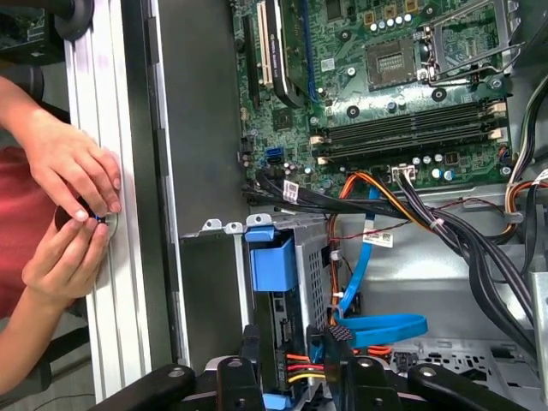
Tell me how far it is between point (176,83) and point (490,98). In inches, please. 9.9 in.
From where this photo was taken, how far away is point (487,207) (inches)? 11.5 in.
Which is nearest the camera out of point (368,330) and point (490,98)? Point (368,330).
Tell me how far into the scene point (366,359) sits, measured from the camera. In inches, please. 4.7 in.
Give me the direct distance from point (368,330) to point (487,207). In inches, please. 7.5 in.
